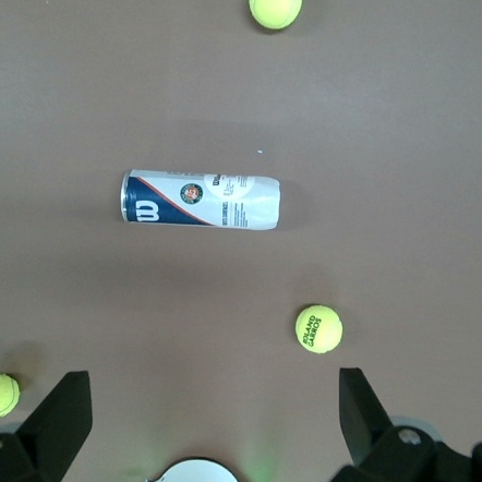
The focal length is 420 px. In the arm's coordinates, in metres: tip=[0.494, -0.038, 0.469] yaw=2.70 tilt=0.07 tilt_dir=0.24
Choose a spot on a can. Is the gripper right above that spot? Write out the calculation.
Can: at (155, 197)
Going straight down, the gripper lands at: (248, 217)
Error right in the image ≈ -0.124 m
Error up in the image ≈ 0.028 m
Image right, in the arm's axes = (cos(yaw), sin(yaw)) = (cos(2.70), sin(2.70)) = (-0.904, 0.427)
Image up, in the arm's axes = (-sin(yaw), cos(yaw)) = (-0.427, -0.904)
Move = error right × image right + error up × image up = -0.124 × (-0.904, 0.427) + 0.028 × (-0.427, -0.904) = (0.100, -0.078) m
Target = tip + move = (0.494, -0.038) + (0.100, -0.078) = (0.594, -0.116) m
Distance to move = √(0.100² + (-0.078)²) = 0.127 m
Lined up (within 0.02 m)? 0.127 ≥ 0.02, so no
